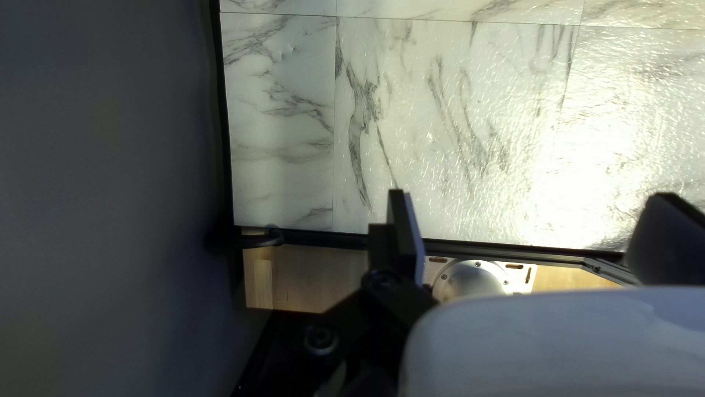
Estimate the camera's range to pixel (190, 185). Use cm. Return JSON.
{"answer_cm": 54.4}
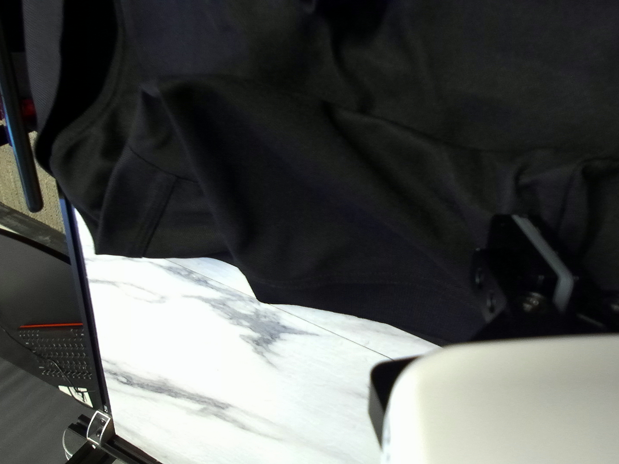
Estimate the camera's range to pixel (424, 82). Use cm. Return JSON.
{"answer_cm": 17.9}
